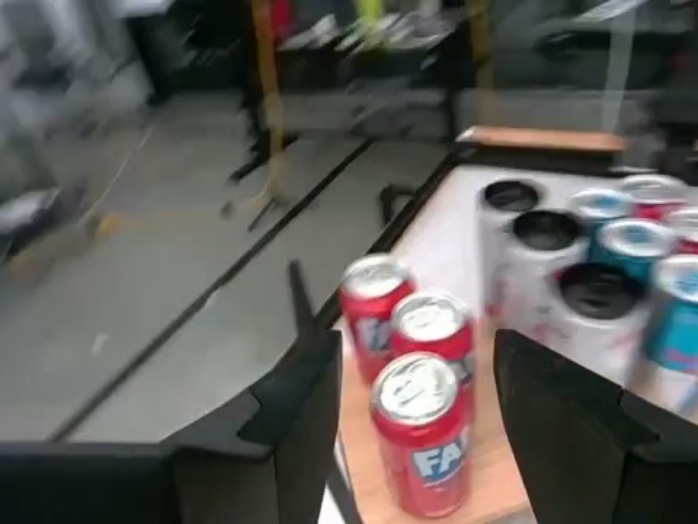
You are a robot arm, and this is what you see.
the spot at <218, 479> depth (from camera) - 0.04 m
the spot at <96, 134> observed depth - 3.90 m
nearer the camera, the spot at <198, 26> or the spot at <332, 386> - the spot at <332, 386>
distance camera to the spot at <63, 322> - 2.12 m
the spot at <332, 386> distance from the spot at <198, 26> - 2.73 m
